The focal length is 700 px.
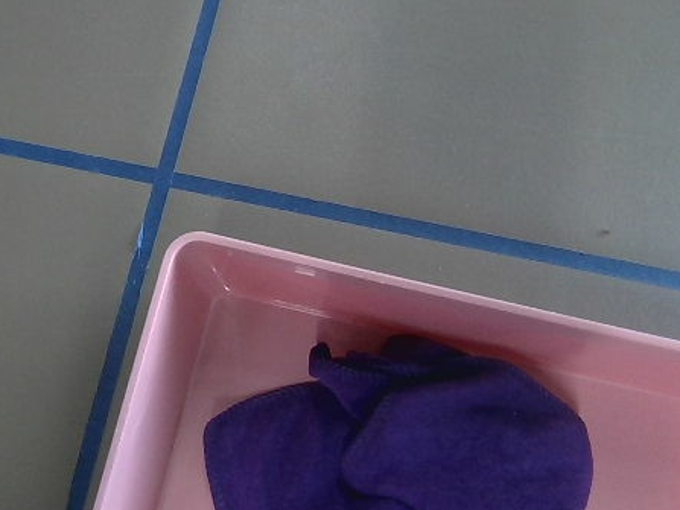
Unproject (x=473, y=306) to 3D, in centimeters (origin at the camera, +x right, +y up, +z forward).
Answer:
(5.8, -2.2, 31.2)

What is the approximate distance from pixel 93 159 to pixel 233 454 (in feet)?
0.626

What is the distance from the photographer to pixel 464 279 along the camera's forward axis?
0.412m

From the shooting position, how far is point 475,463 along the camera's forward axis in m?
0.358

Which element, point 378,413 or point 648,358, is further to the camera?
point 378,413

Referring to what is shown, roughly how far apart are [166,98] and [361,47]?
12.5 centimetres

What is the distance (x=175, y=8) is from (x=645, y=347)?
329mm

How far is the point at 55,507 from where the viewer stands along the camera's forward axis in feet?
1.227

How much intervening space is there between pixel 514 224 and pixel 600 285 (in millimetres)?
58

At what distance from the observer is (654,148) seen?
43.5cm

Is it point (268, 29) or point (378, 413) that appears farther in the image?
point (268, 29)

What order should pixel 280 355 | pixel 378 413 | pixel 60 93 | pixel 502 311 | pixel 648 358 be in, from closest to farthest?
pixel 502 311
pixel 648 358
pixel 378 413
pixel 280 355
pixel 60 93

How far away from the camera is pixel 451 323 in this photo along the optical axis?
34.9 cm

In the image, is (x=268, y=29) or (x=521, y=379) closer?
(x=521, y=379)

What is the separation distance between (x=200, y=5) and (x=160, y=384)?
0.246 m

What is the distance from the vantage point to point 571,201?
42.5 centimetres

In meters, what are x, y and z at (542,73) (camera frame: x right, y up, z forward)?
(0.125, 0.112, 0.440)

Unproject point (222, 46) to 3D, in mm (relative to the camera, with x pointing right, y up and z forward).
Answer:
(-73, 131, 432)

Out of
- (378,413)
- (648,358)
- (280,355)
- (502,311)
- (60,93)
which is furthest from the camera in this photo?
(60,93)

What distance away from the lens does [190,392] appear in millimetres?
387

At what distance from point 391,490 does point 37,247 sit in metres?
0.239

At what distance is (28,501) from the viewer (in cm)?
37.4

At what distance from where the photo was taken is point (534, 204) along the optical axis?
1.389 ft
